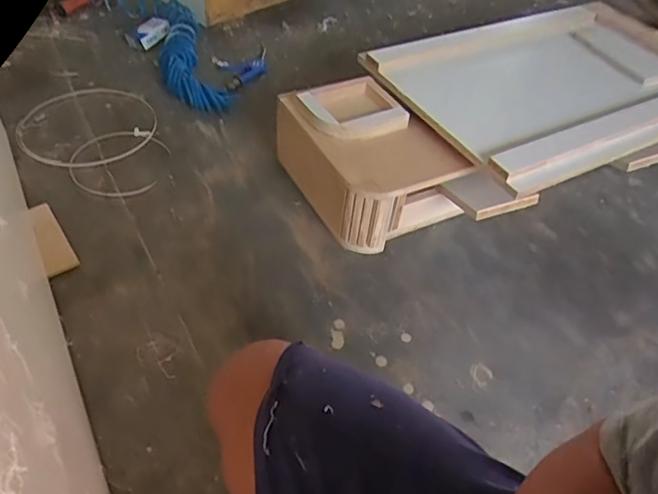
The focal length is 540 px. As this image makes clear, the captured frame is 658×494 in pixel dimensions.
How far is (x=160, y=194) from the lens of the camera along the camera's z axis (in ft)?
3.67

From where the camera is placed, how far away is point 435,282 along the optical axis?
1.02 meters

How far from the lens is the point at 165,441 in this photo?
0.77m

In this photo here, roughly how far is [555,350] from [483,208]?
0.28 meters

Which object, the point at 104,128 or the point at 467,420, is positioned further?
the point at 104,128

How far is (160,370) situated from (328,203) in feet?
1.45

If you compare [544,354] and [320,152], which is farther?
[320,152]

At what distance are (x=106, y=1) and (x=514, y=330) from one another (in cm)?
154.2

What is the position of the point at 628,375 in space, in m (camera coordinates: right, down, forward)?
(0.522, 0.223, 0.936)

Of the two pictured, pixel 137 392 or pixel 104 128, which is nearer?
pixel 137 392

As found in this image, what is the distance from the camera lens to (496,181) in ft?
3.10

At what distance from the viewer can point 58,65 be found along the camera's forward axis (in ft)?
4.81

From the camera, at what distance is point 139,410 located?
805mm

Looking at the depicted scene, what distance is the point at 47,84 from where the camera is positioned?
1.42 m

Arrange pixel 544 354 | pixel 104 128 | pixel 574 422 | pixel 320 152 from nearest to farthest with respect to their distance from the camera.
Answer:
pixel 574 422, pixel 544 354, pixel 320 152, pixel 104 128

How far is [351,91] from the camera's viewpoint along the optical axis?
1.16 m

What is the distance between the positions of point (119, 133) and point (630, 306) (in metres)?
1.16

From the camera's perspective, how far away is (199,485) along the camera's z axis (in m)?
0.73

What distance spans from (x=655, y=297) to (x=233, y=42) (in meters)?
1.33

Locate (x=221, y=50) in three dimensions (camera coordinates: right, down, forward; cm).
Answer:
(-32.9, -59.8, 163.9)

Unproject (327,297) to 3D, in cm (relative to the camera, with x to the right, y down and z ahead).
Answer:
(-0.3, 9.2, 97.2)

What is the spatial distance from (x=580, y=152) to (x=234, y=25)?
3.998 ft

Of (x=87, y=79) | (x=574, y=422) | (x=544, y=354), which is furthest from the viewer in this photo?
(x=87, y=79)
